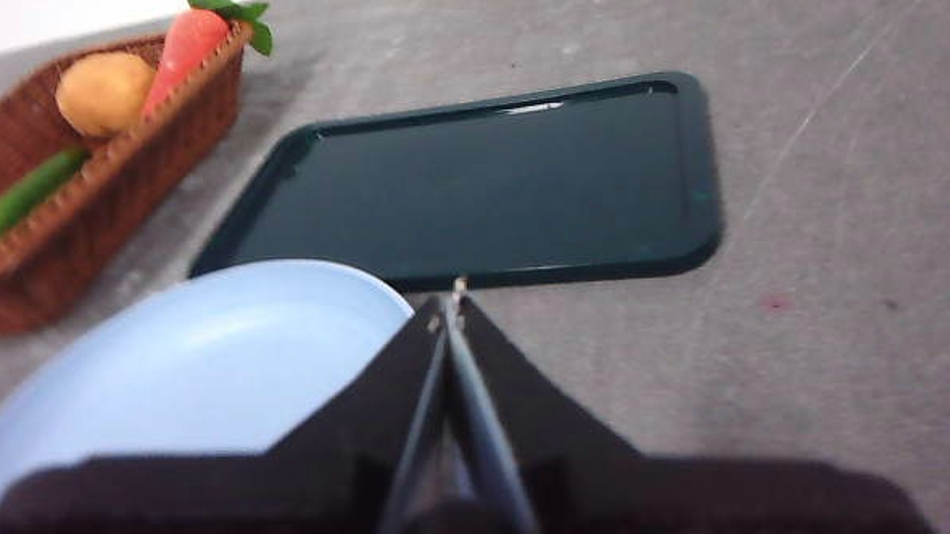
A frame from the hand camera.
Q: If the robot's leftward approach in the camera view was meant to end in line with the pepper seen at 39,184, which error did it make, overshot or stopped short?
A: Stopped short
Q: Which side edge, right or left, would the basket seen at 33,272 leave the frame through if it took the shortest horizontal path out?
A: Left
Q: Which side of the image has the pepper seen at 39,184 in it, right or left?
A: Left
